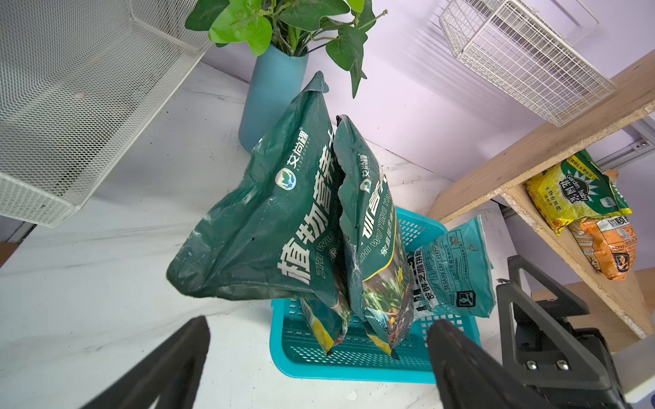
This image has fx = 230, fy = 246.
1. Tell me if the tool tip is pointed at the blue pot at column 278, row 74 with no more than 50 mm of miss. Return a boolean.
False
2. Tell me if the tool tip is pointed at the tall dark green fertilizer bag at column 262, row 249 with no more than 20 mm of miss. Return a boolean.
False
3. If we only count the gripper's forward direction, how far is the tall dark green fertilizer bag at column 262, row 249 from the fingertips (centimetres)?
Estimated 7.4 cm.
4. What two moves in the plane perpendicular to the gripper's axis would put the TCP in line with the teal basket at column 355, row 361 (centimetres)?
It's 4.2 cm to the right and 22.6 cm down in the gripper's frame.
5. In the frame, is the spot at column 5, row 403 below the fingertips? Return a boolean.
True.
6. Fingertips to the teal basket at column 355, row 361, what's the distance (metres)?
0.259 m from the fingertips.
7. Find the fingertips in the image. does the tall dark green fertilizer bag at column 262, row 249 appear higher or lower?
In the image, the tall dark green fertilizer bag at column 262, row 249 appears higher than the fingertips.
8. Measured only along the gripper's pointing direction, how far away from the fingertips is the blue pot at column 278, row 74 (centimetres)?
Approximately 33.2 cm.
